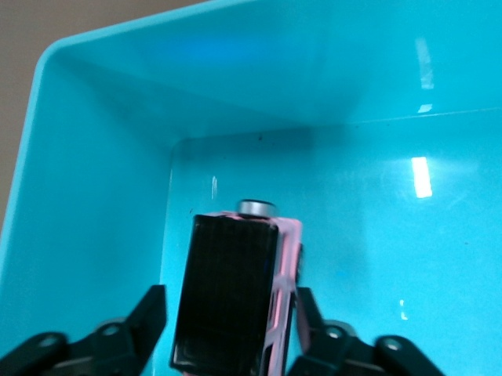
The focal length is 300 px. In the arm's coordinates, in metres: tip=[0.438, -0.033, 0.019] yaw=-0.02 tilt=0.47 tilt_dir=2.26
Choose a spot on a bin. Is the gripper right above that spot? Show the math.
Bin: pixel (351, 113)
Going straight down, the gripper lands at: (232, 299)
Gap right in the picture ≈ 0.070 m
Gap up in the picture ≈ 0.103 m
Picture right, in the arm's axes = (cos(yaw), sin(yaw)) = (cos(-0.02), sin(-0.02)) = (1.000, -0.020)
Picture up, in the arm's axes = (-sin(yaw), cos(yaw)) = (0.020, 1.000)
Move = gap right * picture right + gap up * picture up = 0.070 * (1.000, -0.020) + 0.103 * (0.020, 1.000) = (0.072, 0.102) m
Goal = tip + move = (0.438, -0.033) + (0.072, 0.102) = (0.510, 0.069) m
Distance to move = sqrt(0.072^2 + 0.102^2) = 0.125 m
Lined up (within 0.02 m)? 0.125 >= 0.02, so no
